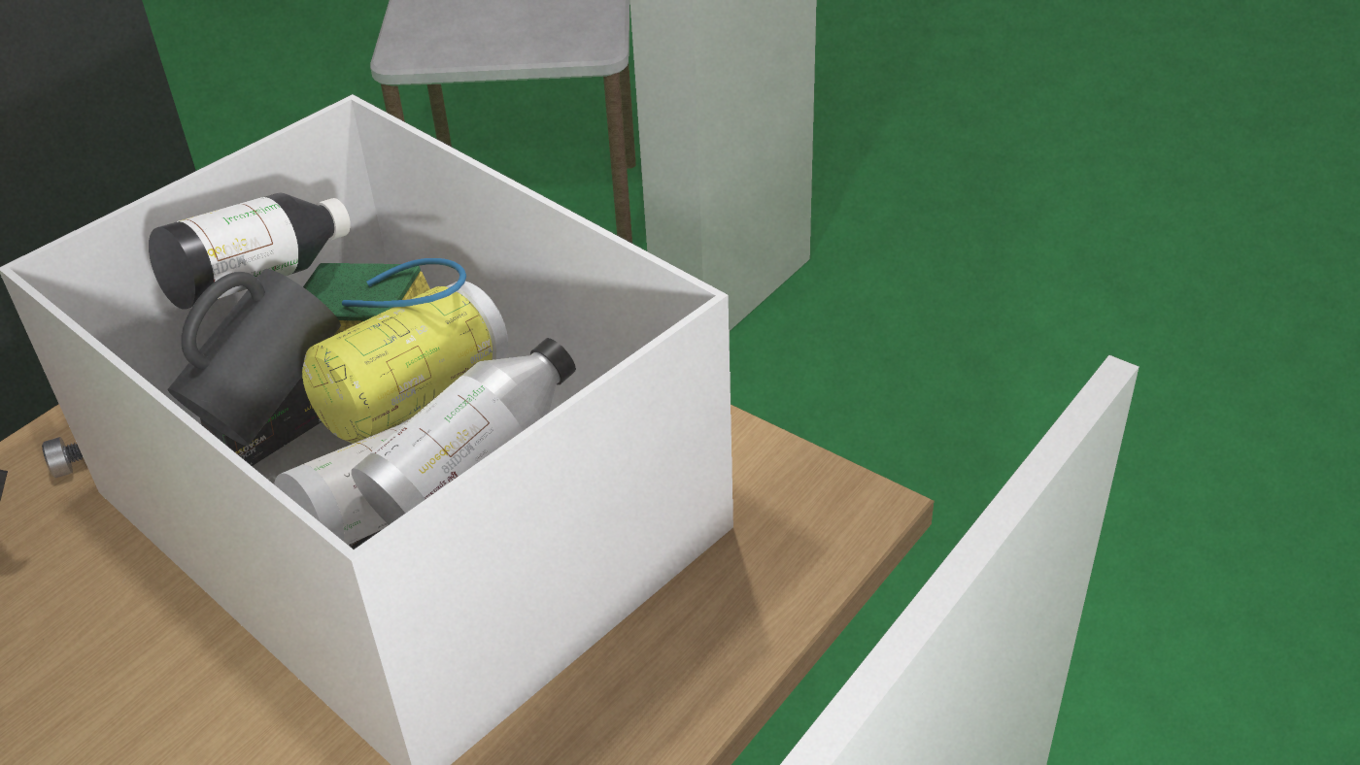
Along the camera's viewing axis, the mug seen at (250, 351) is 96.7 centimetres out.
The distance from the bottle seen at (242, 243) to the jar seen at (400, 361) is 15.2 centimetres.
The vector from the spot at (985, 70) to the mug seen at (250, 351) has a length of 253.5 centimetres.
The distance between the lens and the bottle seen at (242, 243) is 99.8 centimetres.
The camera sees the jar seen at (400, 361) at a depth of 95.7 centimetres.
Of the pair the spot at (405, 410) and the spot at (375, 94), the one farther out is the spot at (375, 94).
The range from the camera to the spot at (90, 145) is 141.7 centimetres.
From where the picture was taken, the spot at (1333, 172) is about 283.6 centimetres away.
